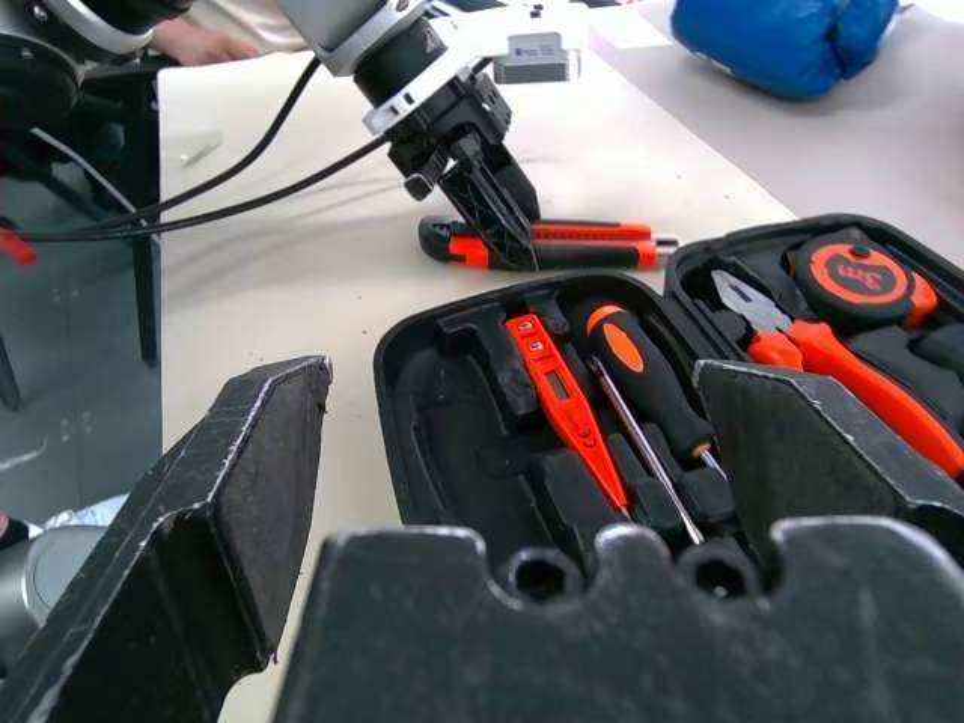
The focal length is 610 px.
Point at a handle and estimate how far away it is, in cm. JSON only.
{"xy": [829, 357], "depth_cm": 26.4}
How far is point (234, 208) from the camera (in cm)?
37.8
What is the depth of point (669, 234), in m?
0.371
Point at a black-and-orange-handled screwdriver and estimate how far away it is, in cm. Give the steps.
Position in the image: (627, 353)
Edges: (635, 407), (675, 377)
Apparent size = sqrt((675 - 635)^2 + (407 - 377)^2) = 50 px
True size ≈ 2.2 cm
Depth = focal length * true size / apparent size = 610 * 2.2 / 50 = 26.8 cm
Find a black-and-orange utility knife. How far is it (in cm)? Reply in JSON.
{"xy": [567, 244], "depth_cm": 34.3}
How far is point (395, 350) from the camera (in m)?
0.269
